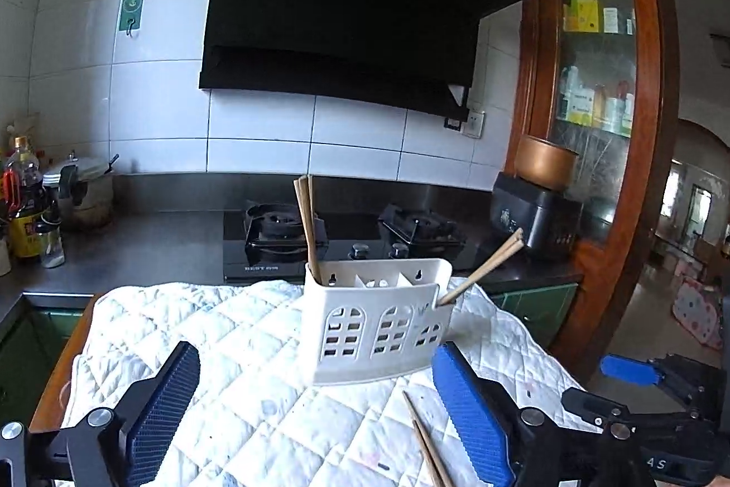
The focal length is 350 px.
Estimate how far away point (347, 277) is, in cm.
41.6
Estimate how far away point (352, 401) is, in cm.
38.5
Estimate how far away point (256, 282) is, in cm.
66.7
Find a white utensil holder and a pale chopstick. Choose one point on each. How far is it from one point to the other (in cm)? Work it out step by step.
White utensil holder: at (372, 319), depth ~ 37.6 cm
Pale chopstick: at (440, 486), depth ~ 27.4 cm
Gap in the image plane ~ 17.3 cm
Depth gap = 37.6 - 27.4 = 10.2 cm
Distance = sqrt(gap in the image plane**2 + depth gap**2) = sqrt(17.3**2 + 10.2**2) = 20.1 cm
